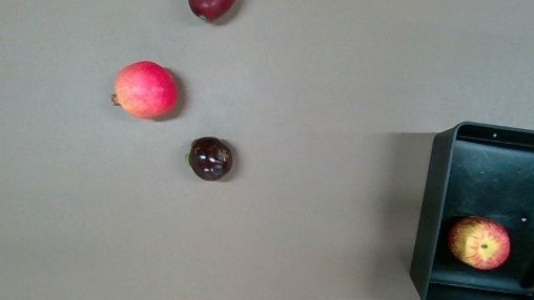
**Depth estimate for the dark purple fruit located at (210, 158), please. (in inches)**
21.5 inches

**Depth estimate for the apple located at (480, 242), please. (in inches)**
21.2 inches

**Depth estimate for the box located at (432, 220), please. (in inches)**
20.8 inches

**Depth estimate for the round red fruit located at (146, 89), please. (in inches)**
20.7 inches

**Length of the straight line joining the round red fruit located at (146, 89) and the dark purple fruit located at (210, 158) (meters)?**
0.120 meters

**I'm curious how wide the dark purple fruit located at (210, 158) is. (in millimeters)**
59 millimeters

